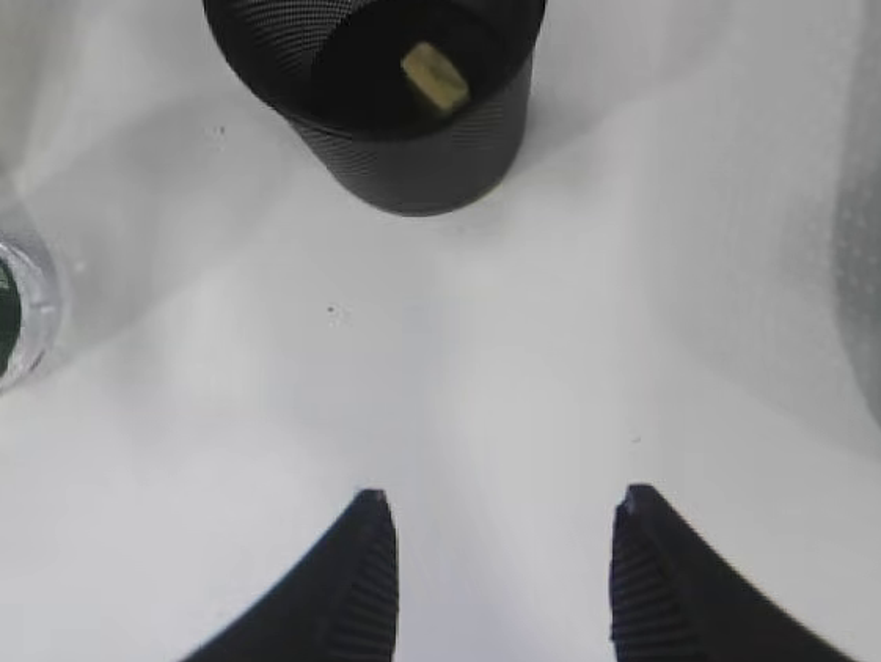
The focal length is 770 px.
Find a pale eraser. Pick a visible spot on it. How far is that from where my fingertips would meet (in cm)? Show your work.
Where the fingertips would meet: pixel (498, 510), depth ≈ 12.1 cm
Pale eraser: pixel (434, 77), depth ≈ 25.1 cm
Forward = object depth - fingertip depth = 25.1 - 12.1 = 13.0 cm
Right of the fingertips ≈ -2.2 cm
Down from the fingertips ≈ -11.3 cm
Total distance = sqrt(forward^2 + right^2 + down^2) = sqrt(13.0^2 + (-2.2)^2 + (-11.3)^2) = 17.4 cm
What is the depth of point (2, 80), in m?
0.284
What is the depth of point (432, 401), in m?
0.283
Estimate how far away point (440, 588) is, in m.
0.282
